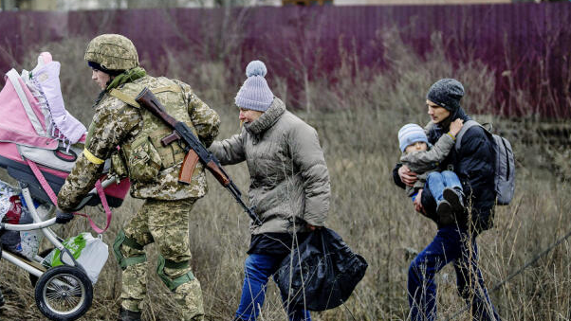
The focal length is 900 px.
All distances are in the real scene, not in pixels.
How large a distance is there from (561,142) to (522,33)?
11.1ft

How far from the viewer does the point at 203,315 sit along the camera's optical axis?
5.41m

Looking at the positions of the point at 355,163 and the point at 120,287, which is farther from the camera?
the point at 355,163

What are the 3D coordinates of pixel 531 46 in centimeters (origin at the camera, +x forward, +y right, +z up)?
(1489, 405, 188)

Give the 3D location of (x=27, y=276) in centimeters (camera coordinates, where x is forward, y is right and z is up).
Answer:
(689, -200, -90)

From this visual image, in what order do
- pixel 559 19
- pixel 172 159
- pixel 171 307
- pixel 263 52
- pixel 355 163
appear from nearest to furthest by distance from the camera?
pixel 172 159 < pixel 171 307 < pixel 355 163 < pixel 559 19 < pixel 263 52

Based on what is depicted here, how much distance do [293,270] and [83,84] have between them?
851cm

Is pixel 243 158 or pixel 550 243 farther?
pixel 550 243

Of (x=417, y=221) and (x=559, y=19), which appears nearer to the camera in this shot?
(x=417, y=221)

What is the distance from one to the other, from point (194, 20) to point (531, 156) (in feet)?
31.6

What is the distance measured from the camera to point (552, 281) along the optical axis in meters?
6.99

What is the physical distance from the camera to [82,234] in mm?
5662

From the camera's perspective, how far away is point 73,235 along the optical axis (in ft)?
23.9

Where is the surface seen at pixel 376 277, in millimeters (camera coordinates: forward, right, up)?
(7841, 781, -1016)

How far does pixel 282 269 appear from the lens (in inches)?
217

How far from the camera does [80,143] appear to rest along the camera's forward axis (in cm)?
556

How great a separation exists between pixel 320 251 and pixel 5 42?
1510 cm

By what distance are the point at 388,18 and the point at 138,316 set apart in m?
11.7

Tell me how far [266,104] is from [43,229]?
1.60 meters

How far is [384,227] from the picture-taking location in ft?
27.1

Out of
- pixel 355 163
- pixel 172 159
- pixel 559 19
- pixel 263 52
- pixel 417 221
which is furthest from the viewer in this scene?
pixel 263 52

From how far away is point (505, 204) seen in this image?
18.7 ft

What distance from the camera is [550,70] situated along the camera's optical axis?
14.5m
